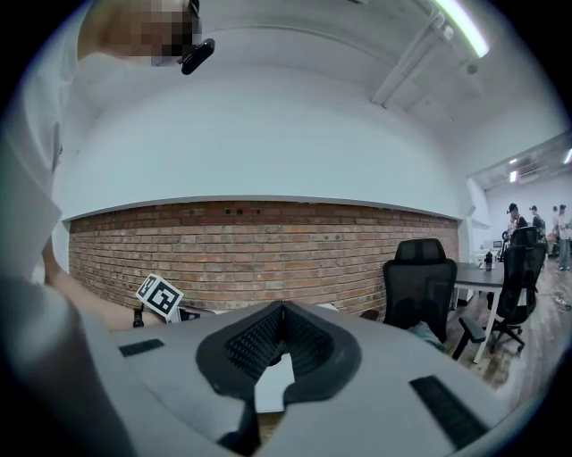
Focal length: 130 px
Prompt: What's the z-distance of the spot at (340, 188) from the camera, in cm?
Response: 78

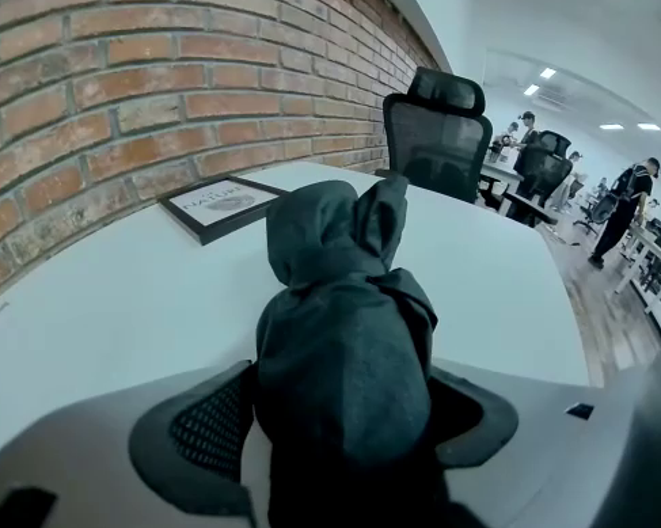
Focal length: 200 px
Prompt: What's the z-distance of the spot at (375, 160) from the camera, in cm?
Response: 92

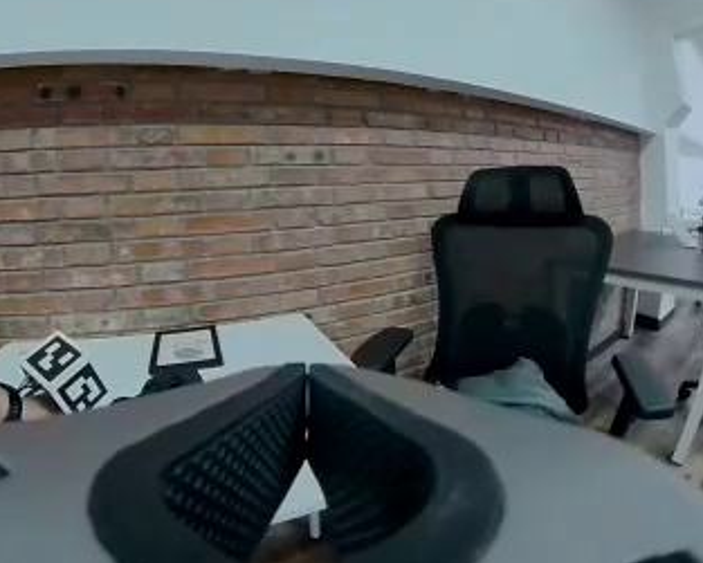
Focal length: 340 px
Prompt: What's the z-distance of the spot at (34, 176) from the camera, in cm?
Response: 58

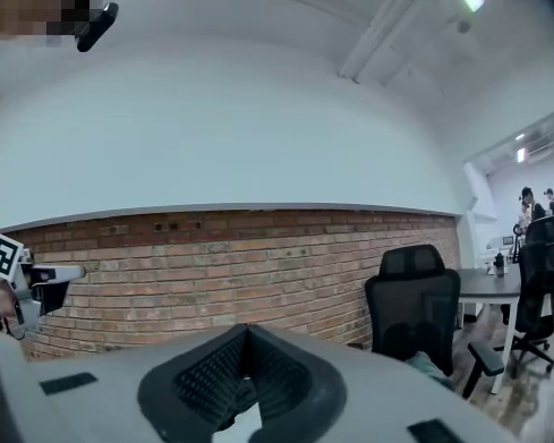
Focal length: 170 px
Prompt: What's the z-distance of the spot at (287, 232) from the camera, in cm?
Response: 89

